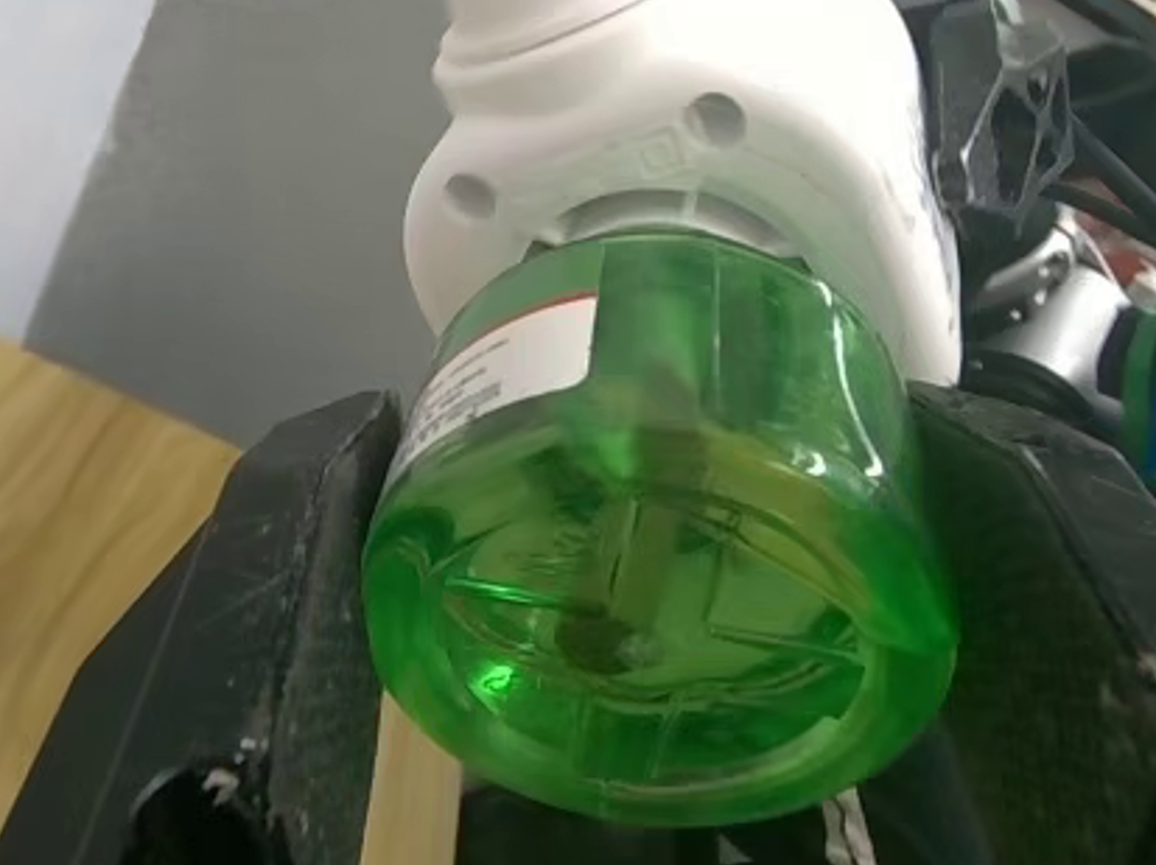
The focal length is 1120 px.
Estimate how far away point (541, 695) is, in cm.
8.8
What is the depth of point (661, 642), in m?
0.084
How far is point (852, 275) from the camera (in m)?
0.108
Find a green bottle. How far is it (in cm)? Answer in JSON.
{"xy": [656, 589], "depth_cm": 8.1}
